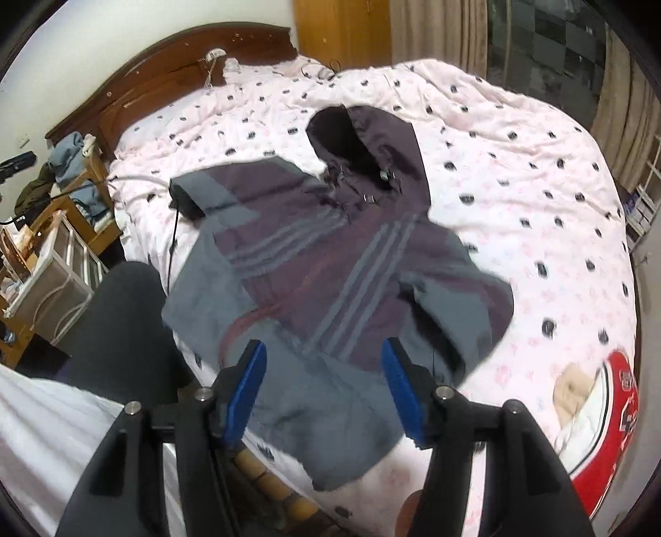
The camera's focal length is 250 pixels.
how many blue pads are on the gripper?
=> two
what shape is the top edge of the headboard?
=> it's curved, rising in a gentle arch.
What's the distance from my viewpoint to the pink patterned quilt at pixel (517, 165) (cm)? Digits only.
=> 46.5
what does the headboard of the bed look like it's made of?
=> it looks like it's made of dark brown wood.
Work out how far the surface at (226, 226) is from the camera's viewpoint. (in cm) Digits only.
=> 37.4
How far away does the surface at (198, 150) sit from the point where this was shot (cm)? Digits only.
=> 67.7
